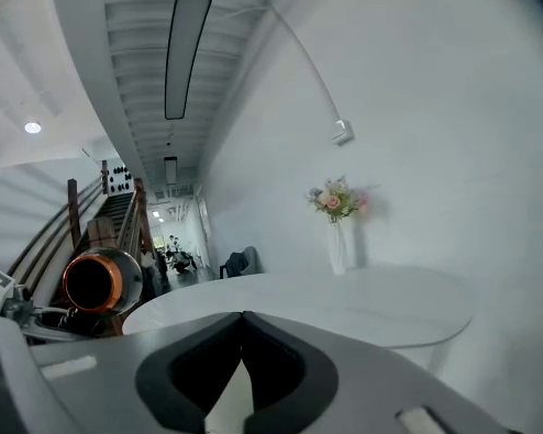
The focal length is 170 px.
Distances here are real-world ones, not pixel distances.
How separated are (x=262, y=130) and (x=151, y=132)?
5.926 feet

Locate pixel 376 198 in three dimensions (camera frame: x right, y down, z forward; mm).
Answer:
(430, -82, 643)

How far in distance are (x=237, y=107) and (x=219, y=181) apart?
109.9cm

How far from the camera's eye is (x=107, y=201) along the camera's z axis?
3.35 metres

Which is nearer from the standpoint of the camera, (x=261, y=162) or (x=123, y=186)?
(x=261, y=162)

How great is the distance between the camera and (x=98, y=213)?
2.79 meters

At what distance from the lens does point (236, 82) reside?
137.7 cm

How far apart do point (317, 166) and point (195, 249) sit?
496.9 centimetres

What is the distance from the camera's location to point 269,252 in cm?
142.8

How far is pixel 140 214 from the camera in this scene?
2.56 m

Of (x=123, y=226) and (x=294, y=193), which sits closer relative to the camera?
(x=294, y=193)

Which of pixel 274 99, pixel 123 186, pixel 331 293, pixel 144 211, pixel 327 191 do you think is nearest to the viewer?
pixel 331 293

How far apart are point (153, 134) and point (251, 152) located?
171.0cm

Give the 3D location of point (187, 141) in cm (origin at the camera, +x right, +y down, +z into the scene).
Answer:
(-134.1, -129.1, 242.6)

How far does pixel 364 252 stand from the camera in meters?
0.71

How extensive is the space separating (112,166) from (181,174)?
5041 mm

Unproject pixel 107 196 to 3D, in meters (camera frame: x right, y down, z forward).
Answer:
(-4.988, -0.798, 3.655)

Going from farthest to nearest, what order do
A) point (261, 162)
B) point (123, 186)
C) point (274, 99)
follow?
1. point (123, 186)
2. point (261, 162)
3. point (274, 99)

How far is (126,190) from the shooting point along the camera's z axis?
5.46m

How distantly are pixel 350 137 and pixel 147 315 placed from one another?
1.13 m

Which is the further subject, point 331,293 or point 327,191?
point 327,191

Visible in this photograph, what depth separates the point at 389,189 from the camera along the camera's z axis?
0.59 m

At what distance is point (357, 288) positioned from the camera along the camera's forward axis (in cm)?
49.8
